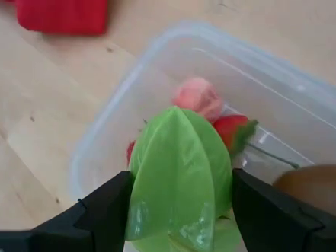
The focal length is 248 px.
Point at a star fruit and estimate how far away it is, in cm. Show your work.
Location: (180, 183)
Opposite edges: (132, 189), (231, 189)
Size in the image = 231 − 132 = 99 px
Physical size ≈ 4.0 cm
Distance from the camera = focal length × physical size ÷ size in the image = 248 × 4.0 ÷ 99 = 10.0 cm
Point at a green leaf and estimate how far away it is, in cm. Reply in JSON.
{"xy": [242, 137], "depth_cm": 15.1}
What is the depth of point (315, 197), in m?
0.11
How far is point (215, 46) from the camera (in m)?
0.18
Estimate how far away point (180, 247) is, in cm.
9.3
